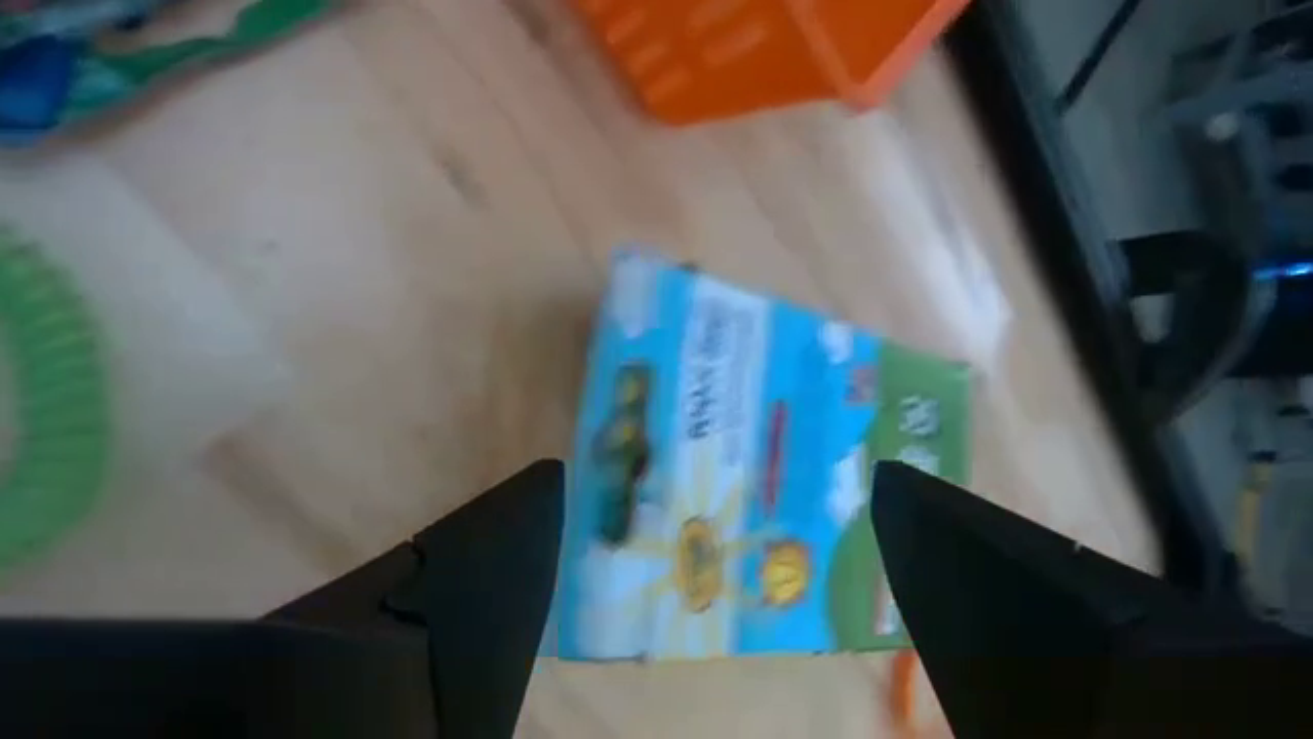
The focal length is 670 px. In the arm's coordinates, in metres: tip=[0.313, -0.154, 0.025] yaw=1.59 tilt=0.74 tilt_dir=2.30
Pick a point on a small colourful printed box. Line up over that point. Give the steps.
Small colourful printed box: at (743, 462)
Where the gripper would land: (668, 481)
Error right in the image ≈ 0.019 m
Error up in the image ≈ 0.003 m
Image right, in the arm's axes = (cos(yaw), sin(yaw)) = (cos(1.59), sin(1.59)) = (-0.019, 1.000)
Image up, in the arm's axes = (-sin(yaw), cos(yaw)) = (-1.000, -0.019)
Move = error right * image right + error up * image up = 0.019 * (-0.019, 1.000) + 0.003 * (-1.000, -0.019) = (-0.003, 0.019) m
Goal = tip + move = (0.313, -0.154) + (-0.003, 0.019) = (0.310, -0.135) m
Length of the move = sqrt((-0.003)^2 + 0.019^2) = 0.019 m
Lined up to begin with (within 0.02 m)? 0.019 < 0.02, so yes
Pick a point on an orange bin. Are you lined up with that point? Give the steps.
Orange bin: at (764, 50)
Where the gripper would land: (668, 481)
Error right in the image ≈ 0.008 m
Error up in the image ≈ 0.077 m
Image right, in the arm's axes = (cos(yaw), sin(yaw)) = (cos(1.59), sin(1.59)) = (-0.019, 1.000)
Image up, in the arm's axes = (-sin(yaw), cos(yaw)) = (-1.000, -0.019)
Move = error right * image right + error up * image up = 0.008 * (-0.019, 1.000) + 0.077 * (-1.000, -0.019) = (-0.077, 0.007) m
Goal = tip + move = (0.313, -0.154) + (-0.077, 0.007) = (0.236, -0.147) m
Length of the move = sqrt((-0.077)^2 + 0.007^2) = 0.077 m
Lined up (within 0.02 m)? 0.077 >= 0.02, so no
